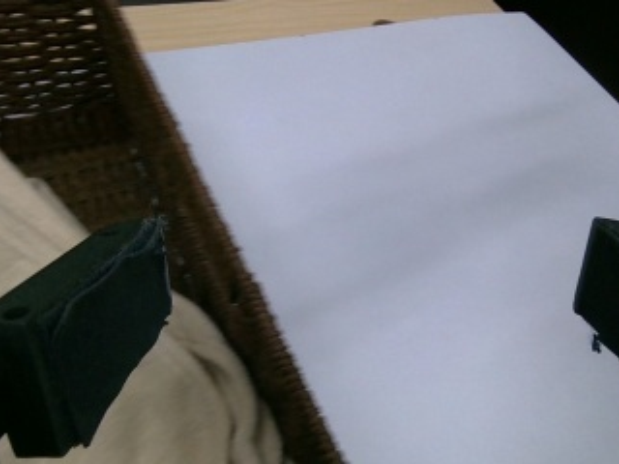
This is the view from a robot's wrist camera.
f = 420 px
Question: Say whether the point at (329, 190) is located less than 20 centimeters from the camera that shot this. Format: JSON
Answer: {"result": false}

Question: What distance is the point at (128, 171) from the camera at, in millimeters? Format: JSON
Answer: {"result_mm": 324}

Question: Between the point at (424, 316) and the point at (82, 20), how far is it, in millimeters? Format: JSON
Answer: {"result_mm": 315}

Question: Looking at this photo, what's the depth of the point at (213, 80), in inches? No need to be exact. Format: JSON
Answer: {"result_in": 16}

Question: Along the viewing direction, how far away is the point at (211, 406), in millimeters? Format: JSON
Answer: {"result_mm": 214}

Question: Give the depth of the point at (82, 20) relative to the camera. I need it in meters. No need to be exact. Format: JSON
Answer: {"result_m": 0.29}

